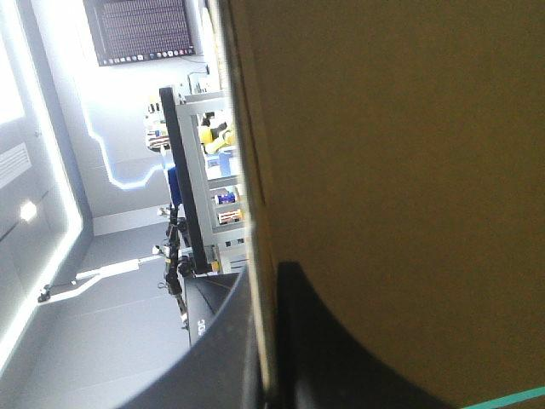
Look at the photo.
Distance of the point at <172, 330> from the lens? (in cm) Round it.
About 345 cm
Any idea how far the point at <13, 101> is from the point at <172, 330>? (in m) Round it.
About 2.42 m
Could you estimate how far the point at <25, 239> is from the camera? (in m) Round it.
About 3.68 m
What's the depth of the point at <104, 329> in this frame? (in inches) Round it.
About 138 in
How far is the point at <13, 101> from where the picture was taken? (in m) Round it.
About 3.73 m
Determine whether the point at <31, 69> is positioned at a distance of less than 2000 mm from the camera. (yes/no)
No
